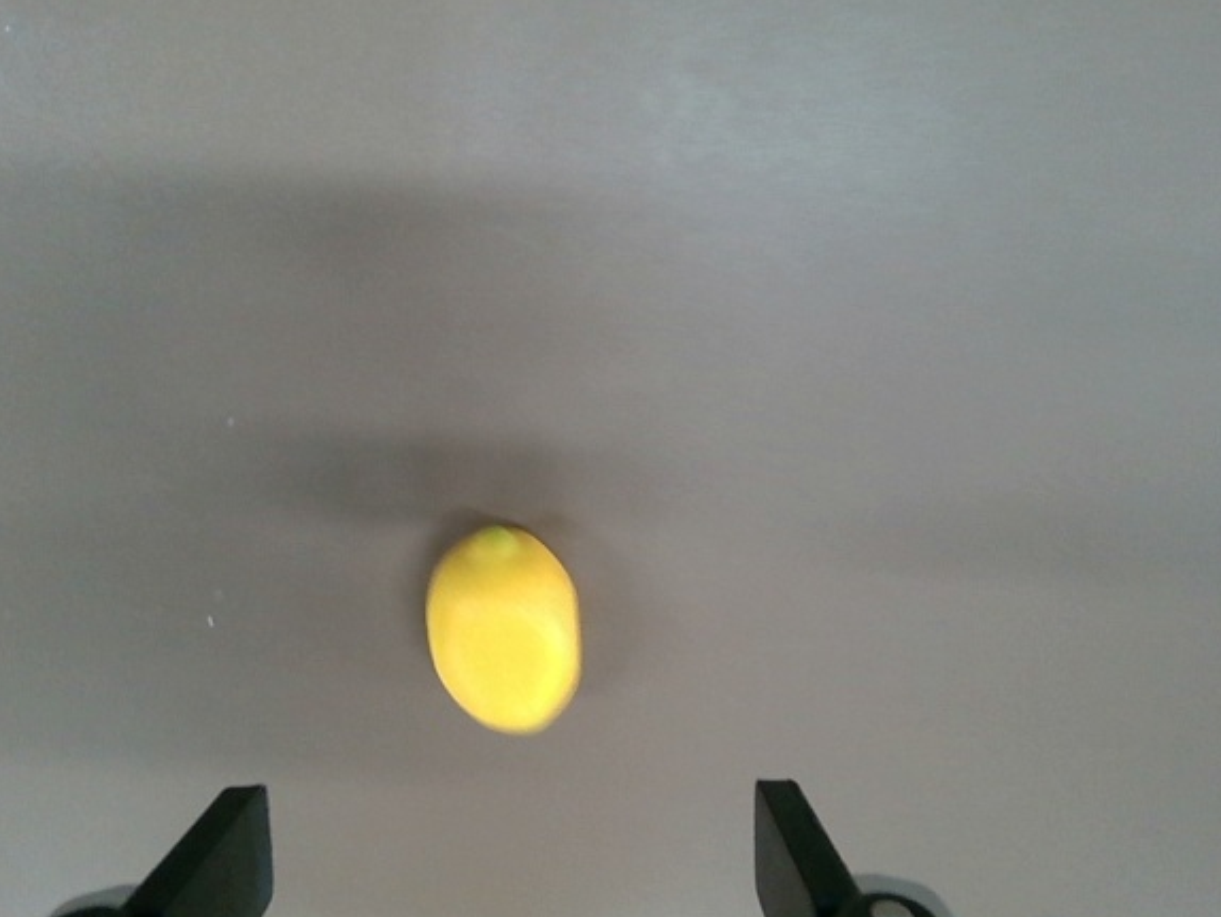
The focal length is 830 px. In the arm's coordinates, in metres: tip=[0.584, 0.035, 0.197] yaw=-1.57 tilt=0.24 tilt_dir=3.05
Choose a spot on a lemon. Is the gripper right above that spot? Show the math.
Lemon: at (503, 611)
Going straight down, the gripper lands at: (546, 476)
Gap right in the image ≈ -0.016 m
Gap up in the image ≈ -0.042 m
Image right, in the arm's axes = (cos(yaw), sin(yaw)) = (cos(-1.57), sin(-1.57)) = (0.001, -1.000)
Image up, in the arm's axes = (-sin(yaw), cos(yaw)) = (1.000, 0.001)
Move = gap right × image right + gap up × image up = -0.016 × (0.001, -1.000) + (-0.042) × (1.000, 0.001) = (-0.042, 0.016) m
Target = tip + move = (0.584, 0.035) + (-0.042, 0.016) = (0.542, 0.051) m
Distance to move = √((-0.042)² + 0.016²) = 0.045 m
Lined up (within 0.02 m)? 0.045 ≥ 0.02, so no
